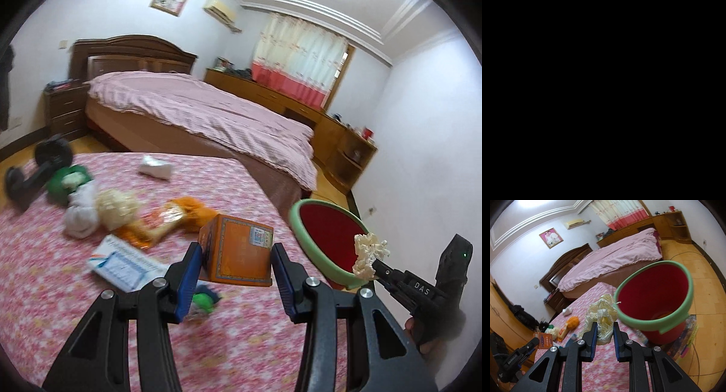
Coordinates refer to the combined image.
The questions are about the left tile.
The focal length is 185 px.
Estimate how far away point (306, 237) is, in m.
0.309
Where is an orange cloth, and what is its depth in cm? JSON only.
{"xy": [193, 208], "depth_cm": 27.1}
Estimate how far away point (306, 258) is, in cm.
29.3
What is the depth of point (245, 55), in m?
2.785
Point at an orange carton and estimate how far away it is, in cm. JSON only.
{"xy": [238, 250], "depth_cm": 10.8}
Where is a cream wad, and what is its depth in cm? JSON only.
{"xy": [118, 208], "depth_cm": 18.9}
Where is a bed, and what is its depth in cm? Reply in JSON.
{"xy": [196, 118], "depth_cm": 94.3}
